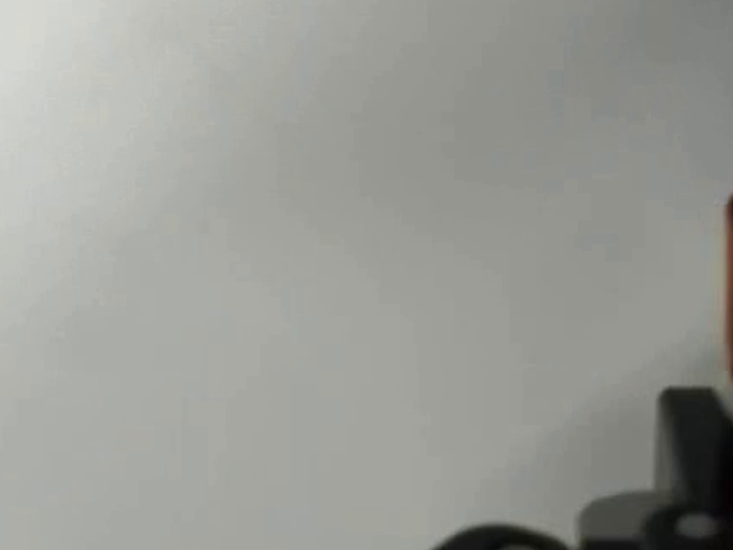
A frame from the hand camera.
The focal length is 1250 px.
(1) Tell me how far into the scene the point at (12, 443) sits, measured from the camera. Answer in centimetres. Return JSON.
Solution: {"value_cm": 20.7}
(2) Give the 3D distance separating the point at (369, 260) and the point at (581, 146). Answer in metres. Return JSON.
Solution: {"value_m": 0.036}
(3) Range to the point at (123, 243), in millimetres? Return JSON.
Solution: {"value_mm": 196}
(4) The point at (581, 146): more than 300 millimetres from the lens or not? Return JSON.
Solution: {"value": false}
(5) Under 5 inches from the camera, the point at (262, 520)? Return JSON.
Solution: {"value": false}
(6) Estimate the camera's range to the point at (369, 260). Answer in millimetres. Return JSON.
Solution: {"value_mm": 191}
